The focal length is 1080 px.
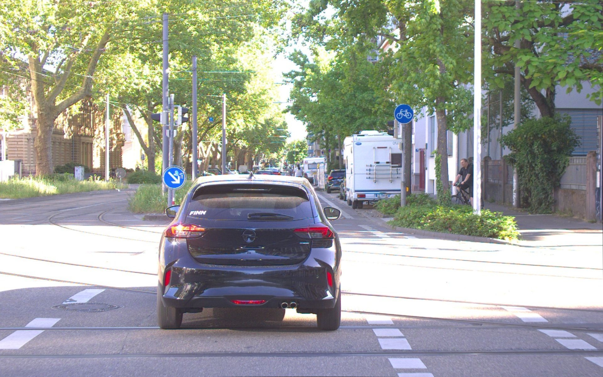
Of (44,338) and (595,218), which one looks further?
(595,218)

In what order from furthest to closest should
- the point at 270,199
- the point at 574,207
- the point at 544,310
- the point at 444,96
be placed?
the point at 574,207 > the point at 444,96 > the point at 544,310 > the point at 270,199

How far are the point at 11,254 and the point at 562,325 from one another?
35.4 ft

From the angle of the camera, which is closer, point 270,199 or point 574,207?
point 270,199

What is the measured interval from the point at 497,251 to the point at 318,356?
11618 millimetres

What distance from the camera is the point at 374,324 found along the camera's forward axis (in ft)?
34.6

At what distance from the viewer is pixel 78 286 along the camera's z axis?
13.7m

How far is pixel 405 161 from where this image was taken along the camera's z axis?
40.2 m

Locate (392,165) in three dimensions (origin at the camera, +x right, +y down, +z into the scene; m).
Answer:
(3.47, -0.73, 40.38)

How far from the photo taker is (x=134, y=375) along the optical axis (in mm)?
7981

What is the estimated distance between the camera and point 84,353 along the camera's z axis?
8.90 meters

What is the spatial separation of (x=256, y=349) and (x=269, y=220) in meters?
1.09

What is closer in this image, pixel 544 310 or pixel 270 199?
pixel 270 199

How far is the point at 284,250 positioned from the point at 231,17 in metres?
53.5

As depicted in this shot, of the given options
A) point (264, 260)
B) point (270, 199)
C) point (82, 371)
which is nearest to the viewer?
point (82, 371)

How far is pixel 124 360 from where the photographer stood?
339 inches

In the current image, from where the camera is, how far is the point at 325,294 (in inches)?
359

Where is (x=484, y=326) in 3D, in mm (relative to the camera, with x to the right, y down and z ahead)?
(1812, 1385, 10554)

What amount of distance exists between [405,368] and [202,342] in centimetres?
199

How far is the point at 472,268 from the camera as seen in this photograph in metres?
16.0

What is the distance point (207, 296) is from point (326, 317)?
3.35ft

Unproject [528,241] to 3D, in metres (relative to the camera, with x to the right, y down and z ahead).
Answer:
(4.88, 1.20, 22.99)

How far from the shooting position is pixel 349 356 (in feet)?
29.3
